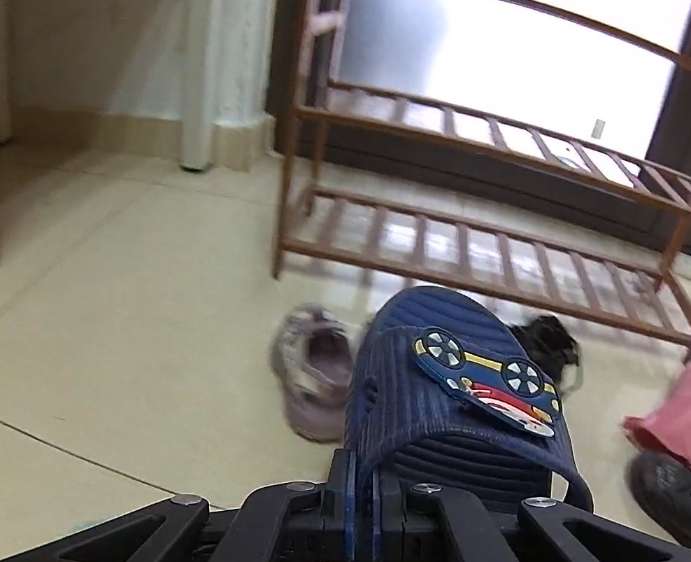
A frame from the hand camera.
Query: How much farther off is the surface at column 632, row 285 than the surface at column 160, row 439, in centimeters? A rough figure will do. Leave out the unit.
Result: 35
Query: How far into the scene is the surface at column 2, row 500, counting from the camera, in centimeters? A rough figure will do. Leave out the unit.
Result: 39
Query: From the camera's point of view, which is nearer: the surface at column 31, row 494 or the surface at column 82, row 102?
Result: surface at column 31, row 494
